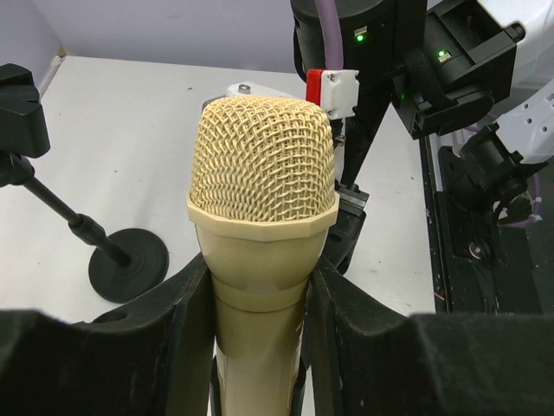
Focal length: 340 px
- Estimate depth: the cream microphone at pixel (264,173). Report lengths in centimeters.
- 9 cm
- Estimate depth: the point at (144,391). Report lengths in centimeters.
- 6 cm
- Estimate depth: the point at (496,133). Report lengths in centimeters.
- 42 cm
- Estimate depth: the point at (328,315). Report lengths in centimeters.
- 8 cm
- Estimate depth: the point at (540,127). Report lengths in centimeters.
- 37 cm
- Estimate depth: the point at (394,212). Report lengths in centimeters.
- 53 cm
